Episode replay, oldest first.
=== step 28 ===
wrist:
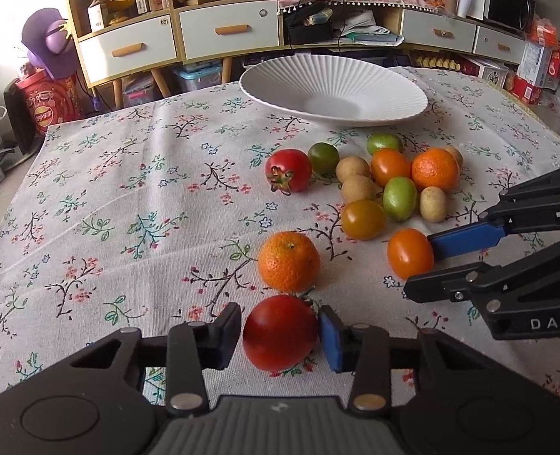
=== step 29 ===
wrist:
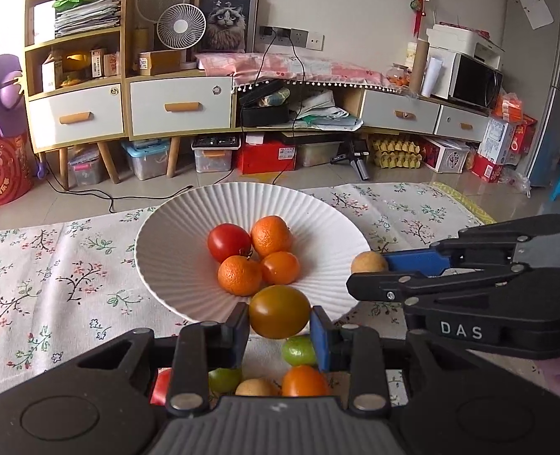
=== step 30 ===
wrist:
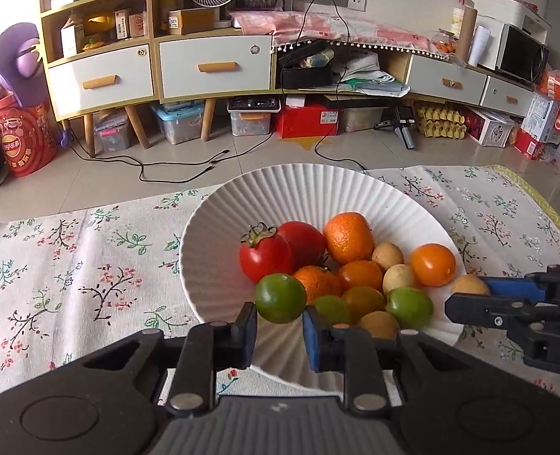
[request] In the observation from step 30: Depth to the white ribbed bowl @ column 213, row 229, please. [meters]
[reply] 0.22 m
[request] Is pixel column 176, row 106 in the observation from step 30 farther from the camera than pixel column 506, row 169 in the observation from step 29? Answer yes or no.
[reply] no
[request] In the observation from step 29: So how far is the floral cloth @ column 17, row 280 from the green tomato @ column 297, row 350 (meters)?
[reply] 0.29 m
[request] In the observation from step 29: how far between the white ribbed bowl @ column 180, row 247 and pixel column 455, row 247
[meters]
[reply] 0.23 m
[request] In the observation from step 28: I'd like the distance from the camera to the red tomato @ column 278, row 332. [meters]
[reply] 0.13 m
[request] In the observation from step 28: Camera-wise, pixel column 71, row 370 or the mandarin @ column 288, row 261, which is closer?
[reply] pixel column 71, row 370
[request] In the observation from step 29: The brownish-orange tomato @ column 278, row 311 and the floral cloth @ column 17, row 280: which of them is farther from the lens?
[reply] the floral cloth
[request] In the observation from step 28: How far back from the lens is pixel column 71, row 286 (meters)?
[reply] 0.19 m
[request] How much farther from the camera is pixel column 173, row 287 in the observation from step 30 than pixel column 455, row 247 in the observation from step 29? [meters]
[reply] 0.05 m
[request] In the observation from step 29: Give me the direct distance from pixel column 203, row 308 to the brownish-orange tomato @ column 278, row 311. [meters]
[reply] 0.10 m
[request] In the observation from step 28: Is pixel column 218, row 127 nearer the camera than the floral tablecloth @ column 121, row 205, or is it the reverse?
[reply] the floral tablecloth @ column 121, row 205
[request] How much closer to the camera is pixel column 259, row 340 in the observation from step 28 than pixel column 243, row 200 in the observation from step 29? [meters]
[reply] 0.21 m
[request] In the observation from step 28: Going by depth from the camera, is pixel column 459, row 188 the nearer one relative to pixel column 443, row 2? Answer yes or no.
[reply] yes
